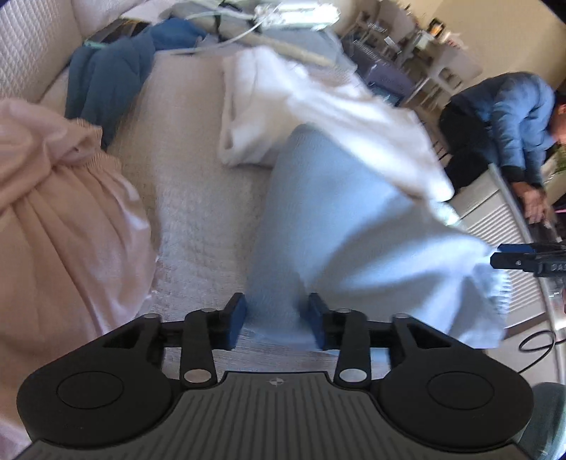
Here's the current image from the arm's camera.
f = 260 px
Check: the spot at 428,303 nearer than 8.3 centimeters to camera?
Nope.
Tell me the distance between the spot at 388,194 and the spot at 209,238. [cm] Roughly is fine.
16 centimeters.
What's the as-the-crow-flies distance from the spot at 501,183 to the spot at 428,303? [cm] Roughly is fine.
67 centimeters.
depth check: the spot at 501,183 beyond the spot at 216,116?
Yep.
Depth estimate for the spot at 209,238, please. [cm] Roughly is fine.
21 centimeters.
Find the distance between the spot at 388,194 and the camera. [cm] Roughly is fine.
22 centimeters.
